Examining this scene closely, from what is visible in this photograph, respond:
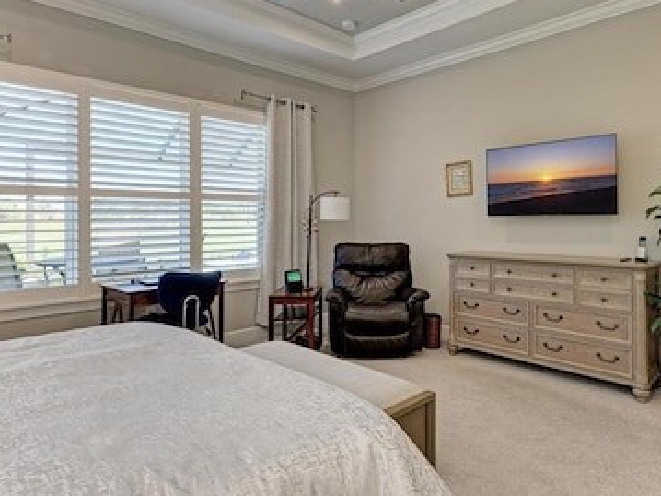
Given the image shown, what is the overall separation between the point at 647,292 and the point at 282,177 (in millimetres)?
3291

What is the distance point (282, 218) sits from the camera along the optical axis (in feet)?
15.8

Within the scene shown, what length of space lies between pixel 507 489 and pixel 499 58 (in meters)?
3.56

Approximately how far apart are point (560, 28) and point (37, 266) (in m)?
4.43

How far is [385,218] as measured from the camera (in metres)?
5.32

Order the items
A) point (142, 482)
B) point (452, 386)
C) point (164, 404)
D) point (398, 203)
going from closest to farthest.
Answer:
point (142, 482)
point (164, 404)
point (452, 386)
point (398, 203)

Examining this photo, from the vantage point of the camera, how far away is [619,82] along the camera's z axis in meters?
3.41

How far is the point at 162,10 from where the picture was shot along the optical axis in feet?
11.9

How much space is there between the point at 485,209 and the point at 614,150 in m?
1.26

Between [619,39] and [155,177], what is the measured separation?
3905 millimetres

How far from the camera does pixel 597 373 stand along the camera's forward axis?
3290 millimetres

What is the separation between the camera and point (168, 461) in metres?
1.21

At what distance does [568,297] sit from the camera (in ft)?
11.2

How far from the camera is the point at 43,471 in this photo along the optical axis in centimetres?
119

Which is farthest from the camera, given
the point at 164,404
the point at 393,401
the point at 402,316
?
the point at 402,316

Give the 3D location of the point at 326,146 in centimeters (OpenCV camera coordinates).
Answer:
(-1, -117, 531)

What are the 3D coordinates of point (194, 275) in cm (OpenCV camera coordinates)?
(-97, 18, 356)

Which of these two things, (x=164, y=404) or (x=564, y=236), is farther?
(x=564, y=236)

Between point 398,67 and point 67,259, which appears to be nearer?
point 67,259

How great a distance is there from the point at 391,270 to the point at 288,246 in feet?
3.52

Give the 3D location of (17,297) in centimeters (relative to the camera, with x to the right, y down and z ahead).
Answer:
(-213, 32, 346)

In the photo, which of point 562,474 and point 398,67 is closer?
point 562,474

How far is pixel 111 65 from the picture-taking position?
3.81m
